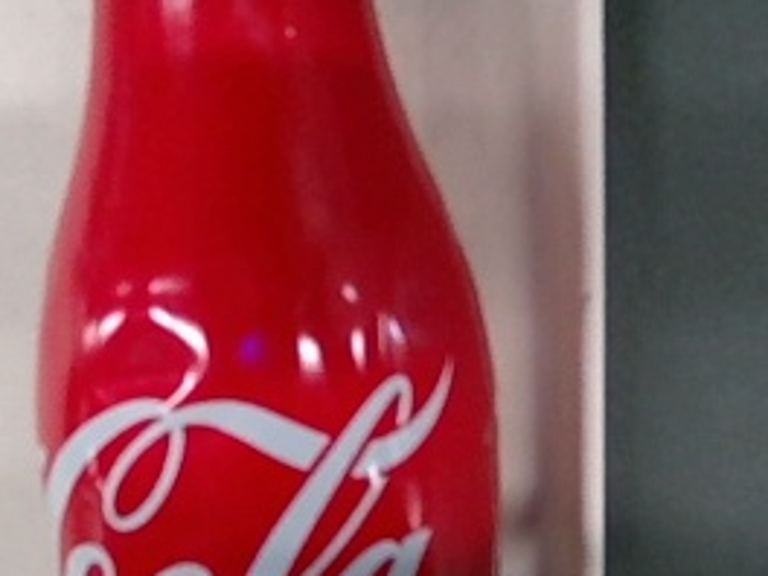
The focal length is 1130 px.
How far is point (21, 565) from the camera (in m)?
0.182
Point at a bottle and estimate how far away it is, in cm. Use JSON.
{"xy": [269, 429], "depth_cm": 9.9}
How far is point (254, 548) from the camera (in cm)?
10.2
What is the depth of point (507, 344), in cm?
16.9
